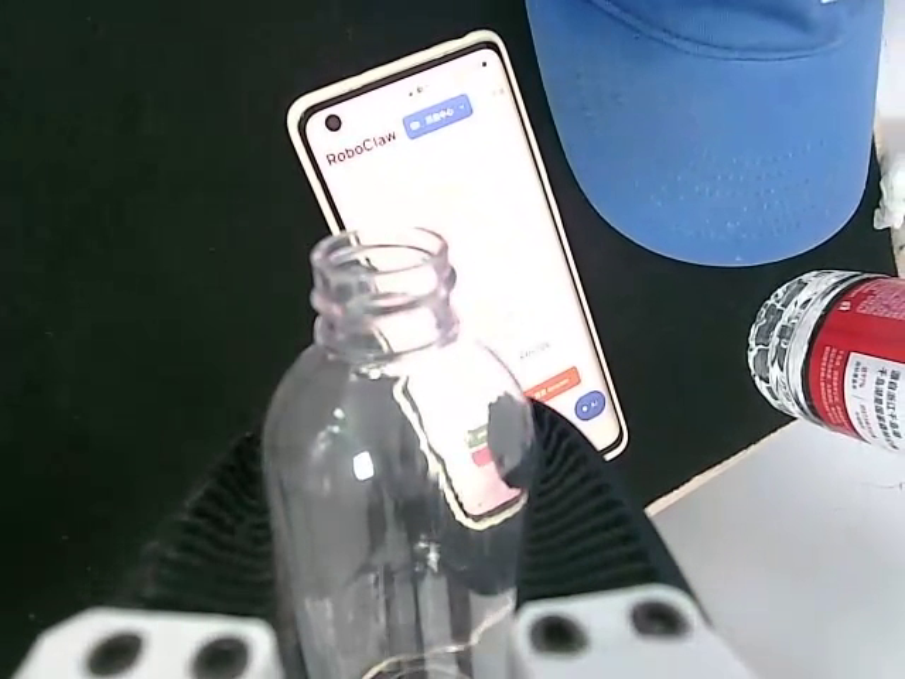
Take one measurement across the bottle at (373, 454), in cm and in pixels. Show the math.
Real span ≈ 4.8 cm
Opposite edges: (263, 454), (538, 454)
Span in pixels = 538 − 263 = 275 px
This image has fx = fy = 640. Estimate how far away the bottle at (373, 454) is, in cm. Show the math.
Distance from the camera = focal length × real span ÷ span in pixels = 640 × 4.8 ÷ 275 = 11.2 cm
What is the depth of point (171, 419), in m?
0.209
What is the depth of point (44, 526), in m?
0.204
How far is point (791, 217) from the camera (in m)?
0.238
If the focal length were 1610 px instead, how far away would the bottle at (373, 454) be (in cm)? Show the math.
Distance from the camera = focal length × real span ÷ span in pixels = 1610 × 4.8 ÷ 275 = 28.1 cm
